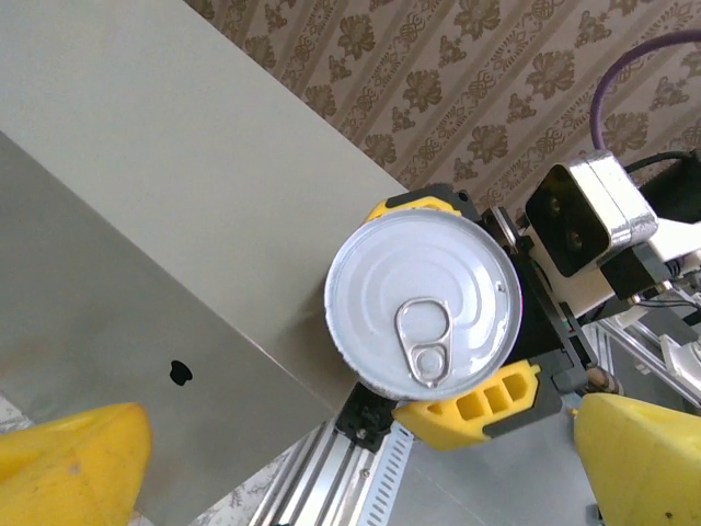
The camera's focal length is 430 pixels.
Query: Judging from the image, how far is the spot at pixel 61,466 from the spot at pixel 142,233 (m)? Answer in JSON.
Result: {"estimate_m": 0.152}
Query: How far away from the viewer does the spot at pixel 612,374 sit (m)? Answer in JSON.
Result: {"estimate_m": 1.060}
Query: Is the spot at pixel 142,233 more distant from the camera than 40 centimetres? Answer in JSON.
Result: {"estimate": false}
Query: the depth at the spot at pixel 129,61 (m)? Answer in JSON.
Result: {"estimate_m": 0.274}
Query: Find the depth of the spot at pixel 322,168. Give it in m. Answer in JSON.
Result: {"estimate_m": 0.313}
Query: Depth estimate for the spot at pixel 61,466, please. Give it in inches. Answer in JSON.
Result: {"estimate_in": 2.7}
